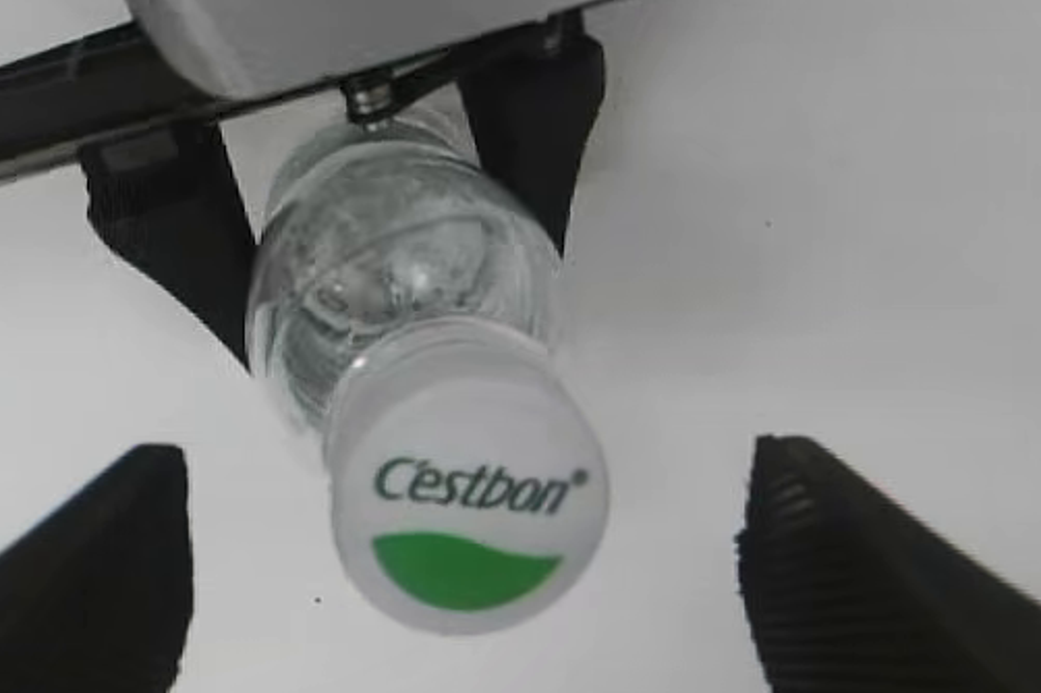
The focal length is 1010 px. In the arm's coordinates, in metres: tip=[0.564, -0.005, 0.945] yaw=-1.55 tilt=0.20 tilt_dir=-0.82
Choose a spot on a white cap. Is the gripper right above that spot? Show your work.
White cap: at (465, 503)
Spot straight below the gripper: (476, 520)
Gap right in the picture: about -0.003 m
Gap up in the picture: about 0.006 m
Picture right, in the arm's axes = (cos(yaw), sin(yaw)) = (cos(-1.55), sin(-1.55)) = (0.021, -1.000)
Picture up, in the arm's axes = (-sin(yaw), cos(yaw)) = (1.000, 0.021)
Move = gap right * picture right + gap up * picture up = -0.003 * (0.021, -1.000) + 0.006 * (1.000, 0.021) = (0.006, 0.003) m
New position = tip + move = (0.564, -0.005) + (0.006, 0.003) = (0.570, -0.002) m
Distance to move = sqrt(0.006^2 + 0.003^2) = 0.007 m
Lined up (within 0.02 m)? 0.007 < 0.02, so yes
